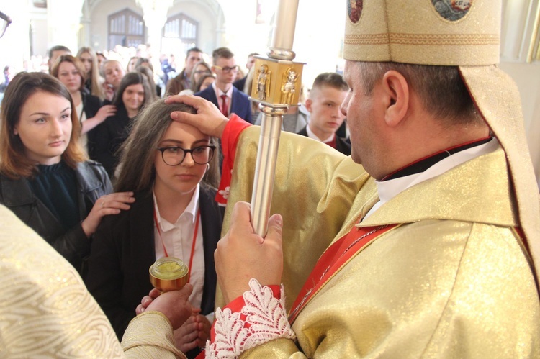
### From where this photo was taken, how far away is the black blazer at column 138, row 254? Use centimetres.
Close to 175.6cm.

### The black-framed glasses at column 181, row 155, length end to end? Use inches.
Approximately 5.2in.

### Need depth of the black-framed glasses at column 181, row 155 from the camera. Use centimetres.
Around 177.3cm.

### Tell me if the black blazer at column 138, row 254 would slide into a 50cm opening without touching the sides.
Yes.

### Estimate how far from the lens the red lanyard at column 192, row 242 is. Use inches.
72.0in, roughly.

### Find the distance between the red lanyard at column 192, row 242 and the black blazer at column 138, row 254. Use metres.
It comes to 0.148m.

